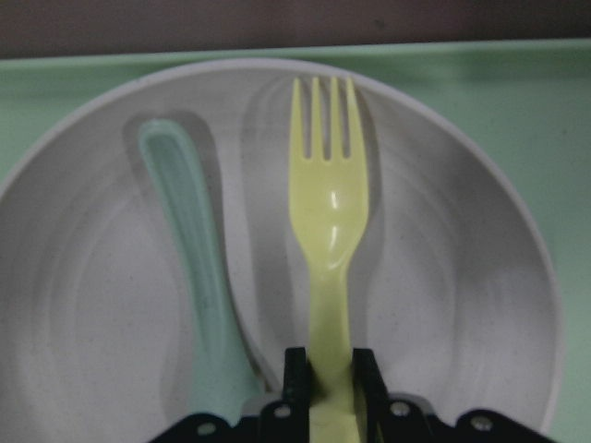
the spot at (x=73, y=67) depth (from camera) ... 0.147 m
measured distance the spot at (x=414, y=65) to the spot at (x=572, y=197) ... 0.077 m
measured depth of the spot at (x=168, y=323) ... 0.164 m
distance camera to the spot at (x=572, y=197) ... 0.159 m
